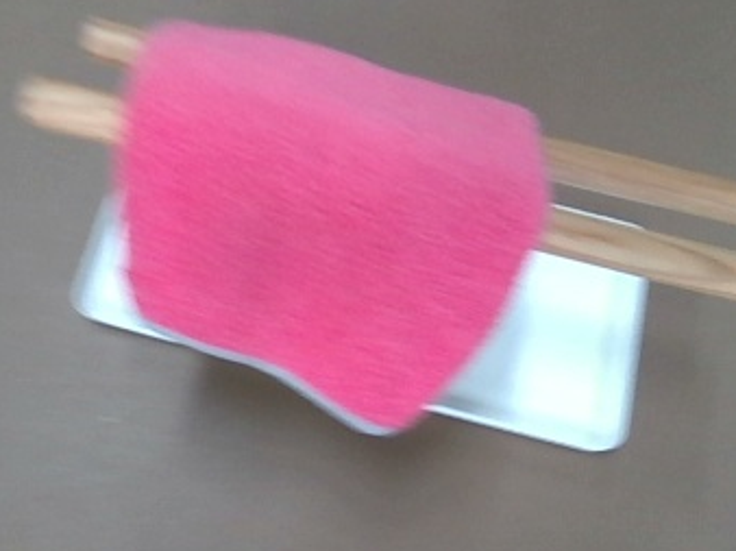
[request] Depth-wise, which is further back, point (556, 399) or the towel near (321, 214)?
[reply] point (556, 399)
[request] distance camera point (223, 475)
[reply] 0.345 m
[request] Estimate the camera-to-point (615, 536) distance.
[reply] 0.357 m
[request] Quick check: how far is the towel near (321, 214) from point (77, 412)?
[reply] 0.170 m
